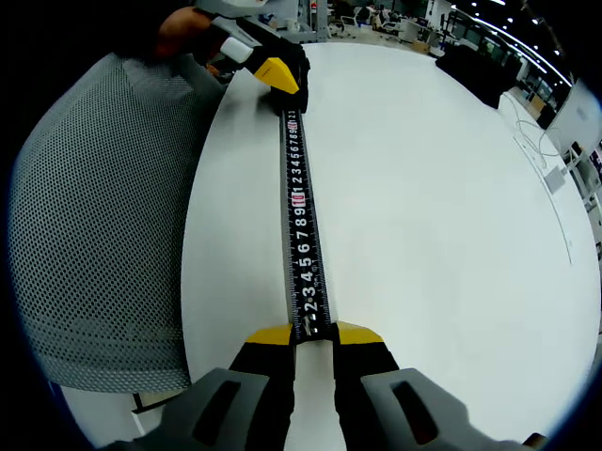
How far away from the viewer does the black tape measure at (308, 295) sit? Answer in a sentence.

Relative to the camera, the black tape measure at (308, 295) sits at a depth of 4.9 in.

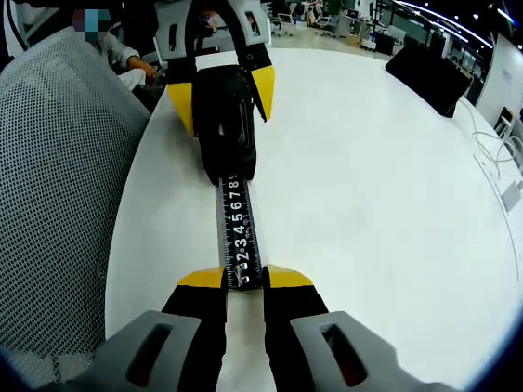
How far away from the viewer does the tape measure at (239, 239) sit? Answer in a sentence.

Relative to the camera, the tape measure at (239, 239) sits at a depth of 5.1 in.

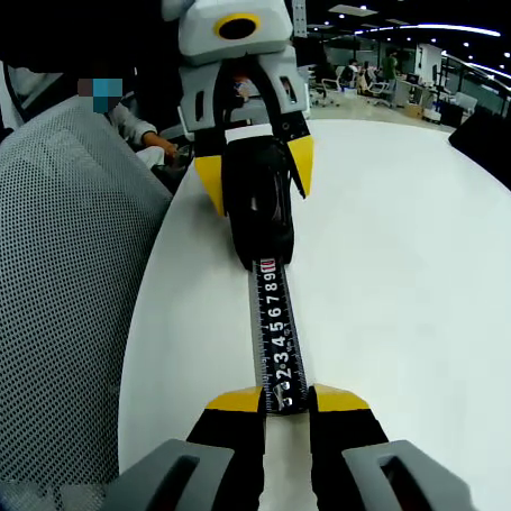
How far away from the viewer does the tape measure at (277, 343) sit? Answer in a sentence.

Relative to the camera, the tape measure at (277, 343) sits at a depth of 5.2 in.

